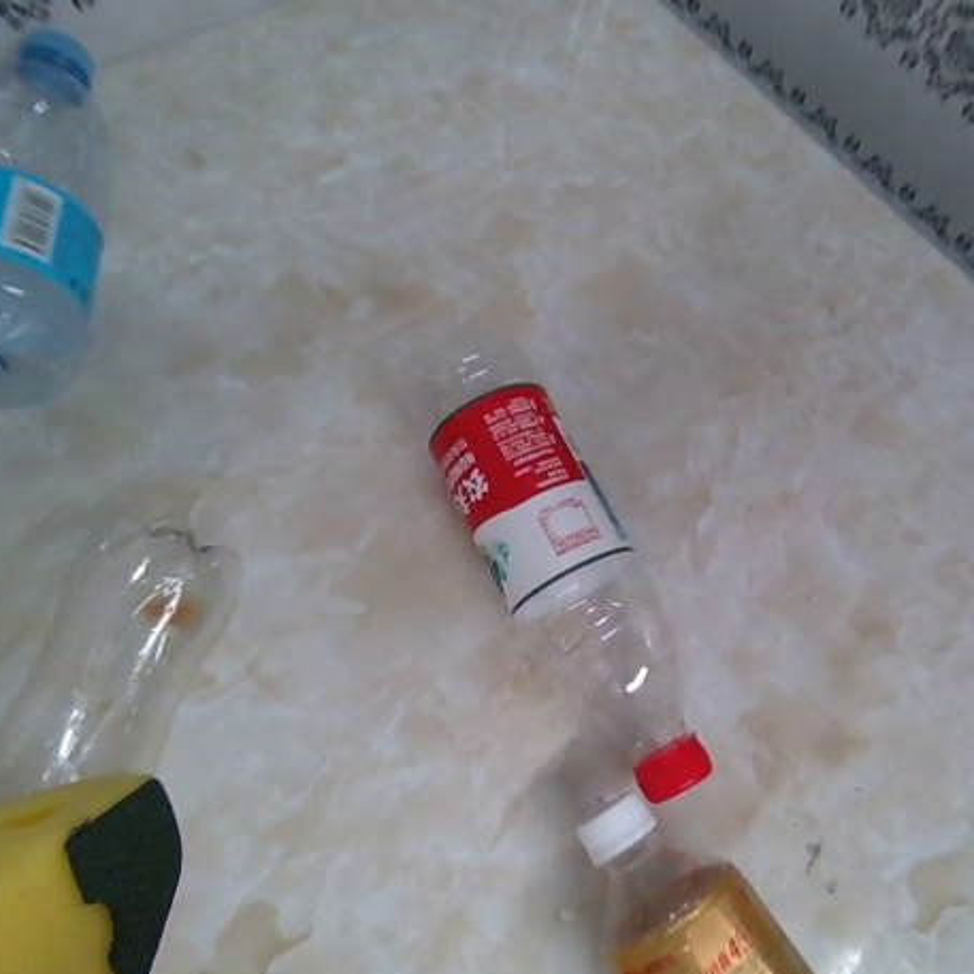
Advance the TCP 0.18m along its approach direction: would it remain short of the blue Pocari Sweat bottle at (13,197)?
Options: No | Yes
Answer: Yes
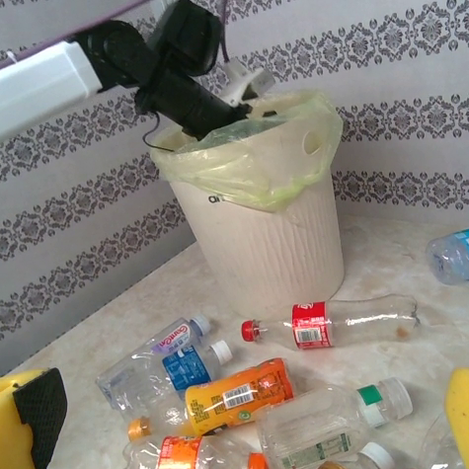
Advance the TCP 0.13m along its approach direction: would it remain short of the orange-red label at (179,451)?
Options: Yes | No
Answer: Yes
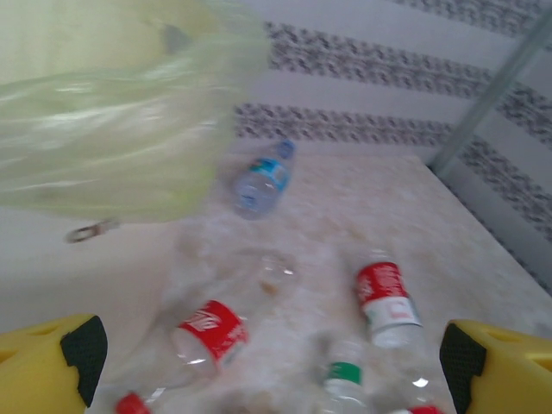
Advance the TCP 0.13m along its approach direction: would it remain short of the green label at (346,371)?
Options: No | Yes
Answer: Yes
